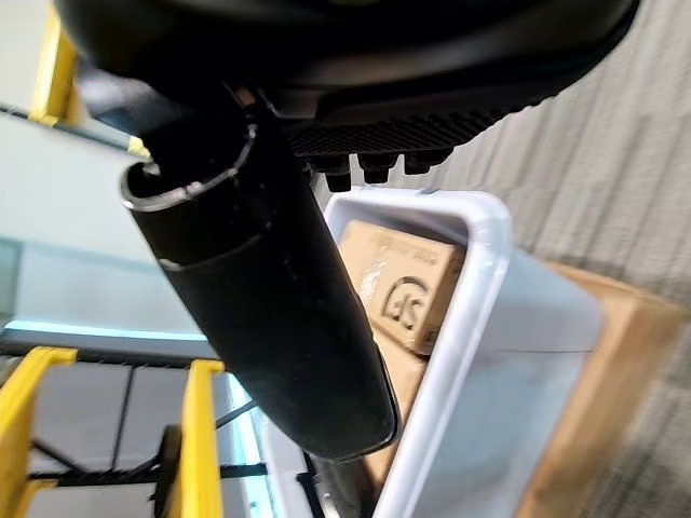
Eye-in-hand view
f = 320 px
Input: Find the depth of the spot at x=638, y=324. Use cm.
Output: 43.7cm
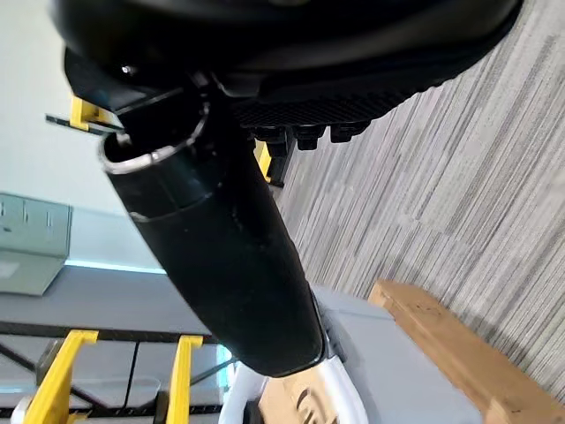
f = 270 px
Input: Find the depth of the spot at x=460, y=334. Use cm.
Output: 58.2cm
